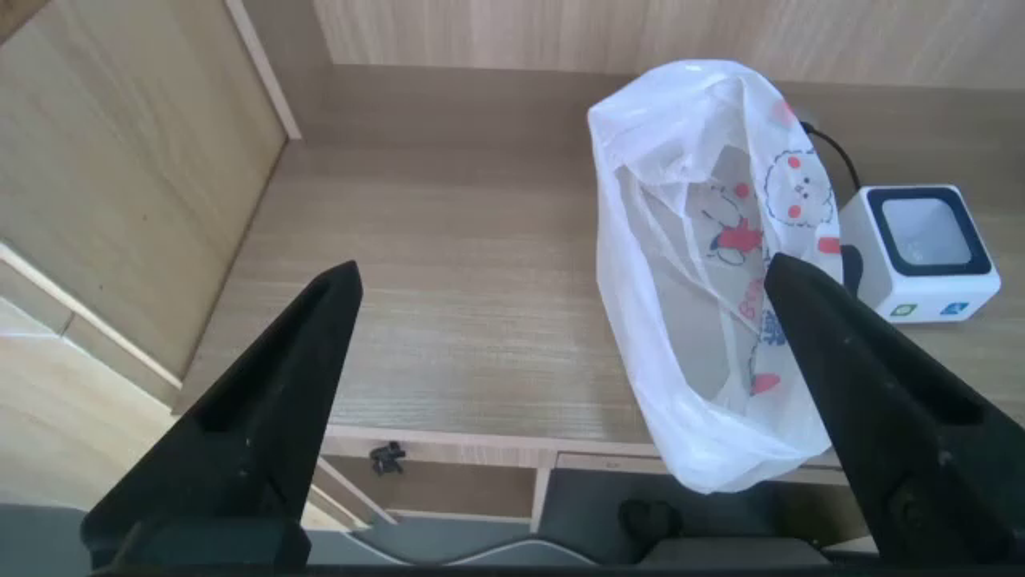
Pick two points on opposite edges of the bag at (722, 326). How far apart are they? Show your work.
Physical span ≈ 34.4 cm
Endpoints: (706, 61), (733, 491)
Span in the image = √((733 − 706)² + (491 − 61)²) = 431 px
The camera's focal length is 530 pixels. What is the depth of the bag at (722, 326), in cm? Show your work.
Depth = focal length × physical span ÷ span in the image = 530 × 34.4 ÷ 431 = 42.3 cm
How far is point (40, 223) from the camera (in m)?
0.303
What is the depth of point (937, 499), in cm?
7.4
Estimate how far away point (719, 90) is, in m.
0.453
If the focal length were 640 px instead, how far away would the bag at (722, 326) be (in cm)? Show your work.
Depth = focal length × physical span ÷ span in the image = 640 × 34.4 ÷ 431 = 51.1 cm
